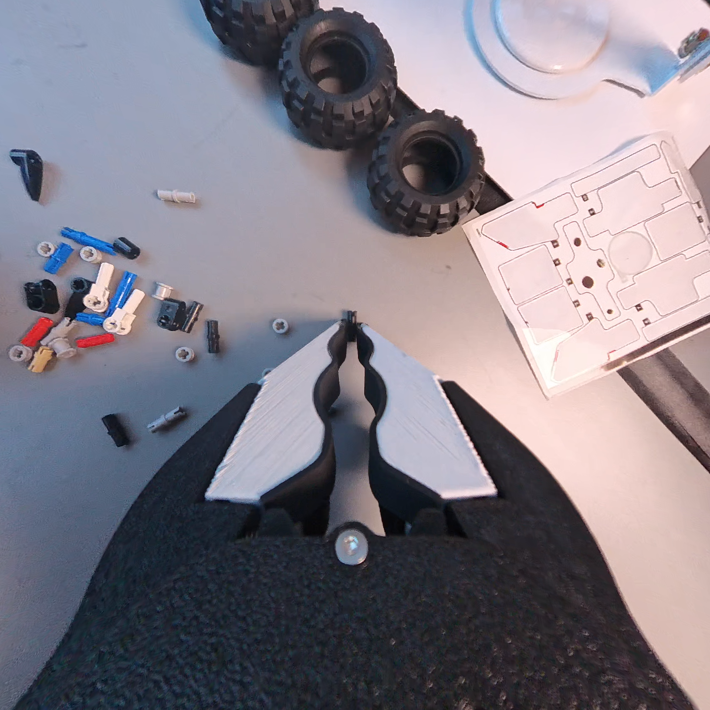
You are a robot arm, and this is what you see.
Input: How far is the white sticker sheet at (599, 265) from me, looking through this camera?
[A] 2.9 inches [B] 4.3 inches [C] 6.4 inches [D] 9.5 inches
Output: C
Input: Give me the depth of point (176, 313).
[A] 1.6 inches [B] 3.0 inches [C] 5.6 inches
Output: C
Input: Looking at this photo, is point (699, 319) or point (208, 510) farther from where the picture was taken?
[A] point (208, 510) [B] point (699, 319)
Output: B
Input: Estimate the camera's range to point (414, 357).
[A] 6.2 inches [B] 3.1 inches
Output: A
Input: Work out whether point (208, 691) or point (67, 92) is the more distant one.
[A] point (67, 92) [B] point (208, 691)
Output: A
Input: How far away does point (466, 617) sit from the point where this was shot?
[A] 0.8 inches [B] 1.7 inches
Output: B
